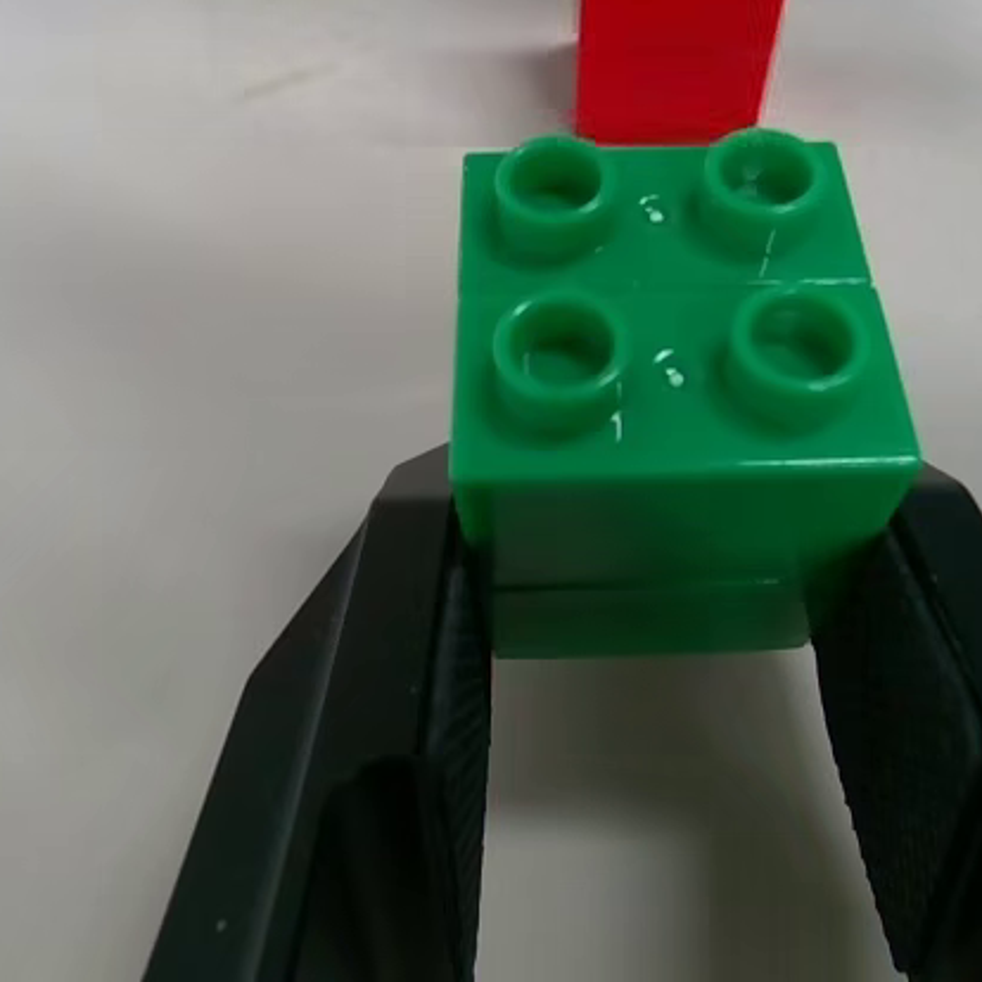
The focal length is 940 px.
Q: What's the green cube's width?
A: 0.03m
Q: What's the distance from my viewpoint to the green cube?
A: 0.07m
